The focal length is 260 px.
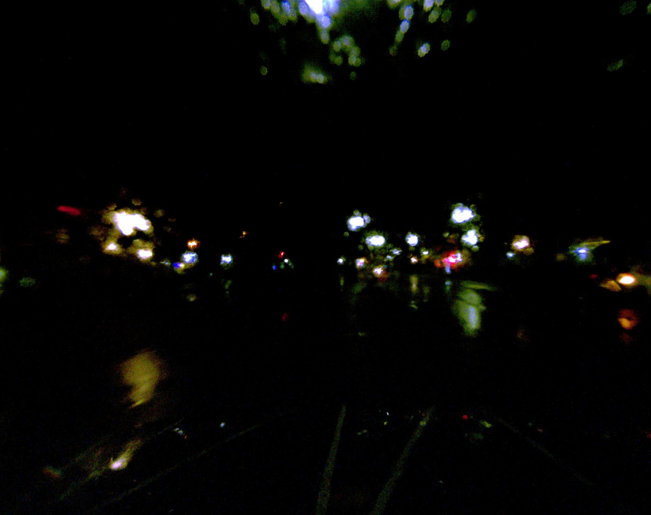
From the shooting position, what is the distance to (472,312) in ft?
27.4

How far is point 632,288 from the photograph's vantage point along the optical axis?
9.47 meters

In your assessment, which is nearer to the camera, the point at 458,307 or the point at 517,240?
the point at 458,307

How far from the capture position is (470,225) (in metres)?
57.0

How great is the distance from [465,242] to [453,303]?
199 feet

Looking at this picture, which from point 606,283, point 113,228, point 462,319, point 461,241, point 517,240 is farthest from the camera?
point 461,241

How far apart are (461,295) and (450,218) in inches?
2466

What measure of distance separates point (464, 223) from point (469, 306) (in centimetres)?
5366

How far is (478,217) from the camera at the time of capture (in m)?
61.6

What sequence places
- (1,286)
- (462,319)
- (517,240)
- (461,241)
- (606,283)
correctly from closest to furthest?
(462,319)
(1,286)
(606,283)
(517,240)
(461,241)

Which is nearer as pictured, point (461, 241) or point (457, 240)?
point (457, 240)

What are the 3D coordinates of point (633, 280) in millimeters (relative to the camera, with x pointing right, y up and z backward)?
(11915, -874, -9361)

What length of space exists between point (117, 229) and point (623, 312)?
70.2ft

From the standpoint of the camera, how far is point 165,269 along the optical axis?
137ft

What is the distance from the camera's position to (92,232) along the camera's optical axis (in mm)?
25879

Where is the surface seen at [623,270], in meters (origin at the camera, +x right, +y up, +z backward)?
(11.66, -0.51, -9.53)

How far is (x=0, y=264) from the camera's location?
8.13 meters

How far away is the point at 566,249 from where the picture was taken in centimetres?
4739

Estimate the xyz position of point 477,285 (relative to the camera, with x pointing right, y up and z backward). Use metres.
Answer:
(10.97, -2.02, -18.22)

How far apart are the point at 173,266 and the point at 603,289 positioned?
39.8 m

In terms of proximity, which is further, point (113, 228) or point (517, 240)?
point (113, 228)

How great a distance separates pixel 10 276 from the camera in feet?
27.0

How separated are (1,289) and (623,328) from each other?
2067 centimetres
